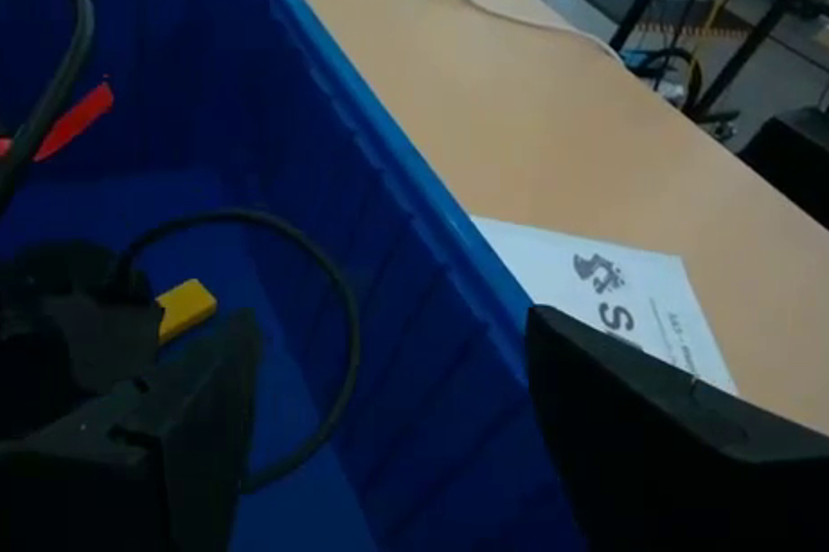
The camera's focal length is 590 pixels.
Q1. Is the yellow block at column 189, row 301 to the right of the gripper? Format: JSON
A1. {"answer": false}

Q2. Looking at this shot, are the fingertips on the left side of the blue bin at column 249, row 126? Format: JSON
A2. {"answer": false}

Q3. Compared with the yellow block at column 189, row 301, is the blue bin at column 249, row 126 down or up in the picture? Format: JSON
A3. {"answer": "up"}

